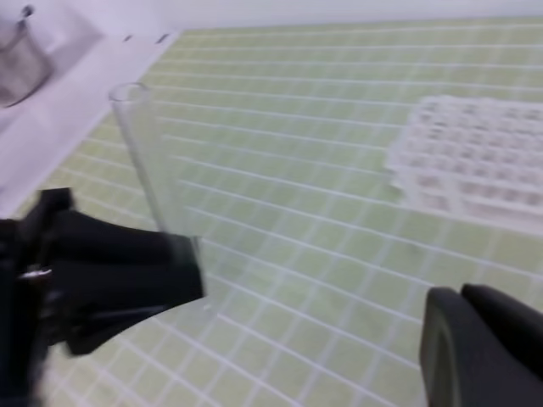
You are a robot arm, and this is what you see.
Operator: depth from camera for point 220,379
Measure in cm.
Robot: 51.9 cm
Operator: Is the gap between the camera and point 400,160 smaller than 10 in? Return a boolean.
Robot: false
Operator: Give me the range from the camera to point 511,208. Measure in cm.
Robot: 46.5 cm
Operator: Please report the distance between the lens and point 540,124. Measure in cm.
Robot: 47.1 cm
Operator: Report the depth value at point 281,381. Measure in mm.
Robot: 488 mm
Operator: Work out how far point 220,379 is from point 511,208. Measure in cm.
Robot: 32.0 cm
